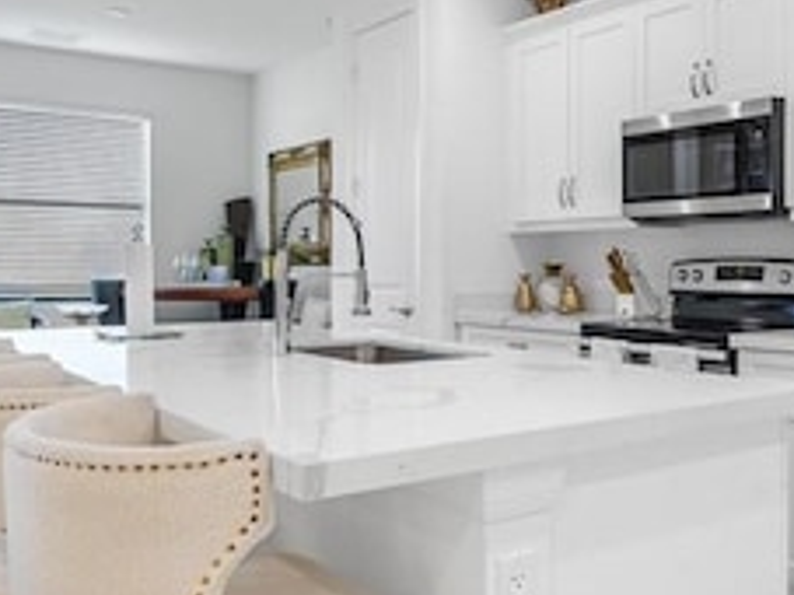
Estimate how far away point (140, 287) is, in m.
3.186
